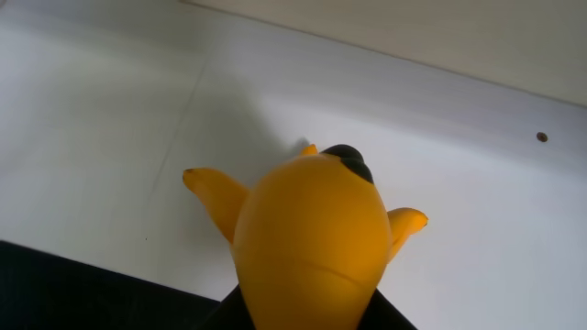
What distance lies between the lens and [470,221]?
181 mm

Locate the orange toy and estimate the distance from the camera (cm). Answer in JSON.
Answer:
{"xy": [312, 243], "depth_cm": 6.6}

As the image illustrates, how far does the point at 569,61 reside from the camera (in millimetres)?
182

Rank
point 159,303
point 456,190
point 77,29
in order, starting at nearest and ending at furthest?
point 159,303 < point 456,190 < point 77,29

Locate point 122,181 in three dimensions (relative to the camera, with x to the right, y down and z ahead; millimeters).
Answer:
(-99, 10, 178)

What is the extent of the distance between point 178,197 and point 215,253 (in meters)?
0.040

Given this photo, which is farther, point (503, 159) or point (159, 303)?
point (503, 159)

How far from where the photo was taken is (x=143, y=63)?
0.669ft

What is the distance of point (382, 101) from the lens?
0.205 meters

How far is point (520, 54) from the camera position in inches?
7.35

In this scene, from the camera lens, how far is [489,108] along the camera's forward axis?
20.7 cm

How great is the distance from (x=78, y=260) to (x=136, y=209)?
40 mm

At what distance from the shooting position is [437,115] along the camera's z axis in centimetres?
20.4

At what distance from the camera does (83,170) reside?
17.9 cm

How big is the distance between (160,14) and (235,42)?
0.061m

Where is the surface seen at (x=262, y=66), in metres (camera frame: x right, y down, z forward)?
(-0.017, -0.070, 0.209)

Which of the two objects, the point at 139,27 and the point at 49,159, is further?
the point at 139,27

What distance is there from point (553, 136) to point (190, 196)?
0.809 feet
